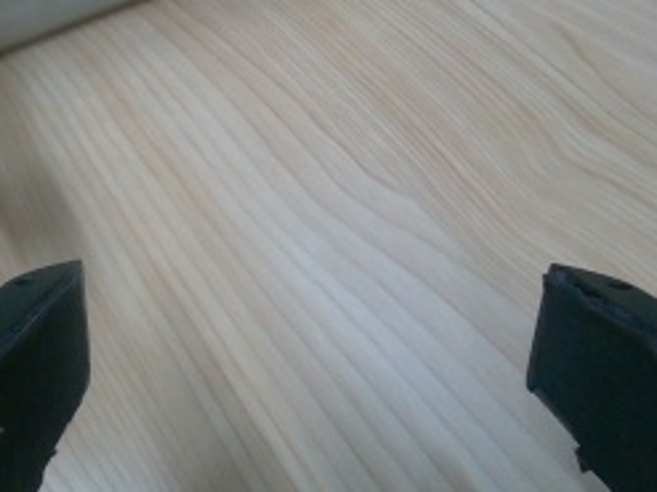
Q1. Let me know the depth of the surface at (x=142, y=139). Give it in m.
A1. 0.186 m

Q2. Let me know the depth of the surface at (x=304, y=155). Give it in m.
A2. 0.182 m

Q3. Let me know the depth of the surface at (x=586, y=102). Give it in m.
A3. 0.197 m

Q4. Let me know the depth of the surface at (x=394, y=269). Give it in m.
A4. 0.156 m

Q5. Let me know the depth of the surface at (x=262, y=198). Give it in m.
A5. 0.171 m

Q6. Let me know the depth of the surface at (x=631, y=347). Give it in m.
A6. 0.078 m

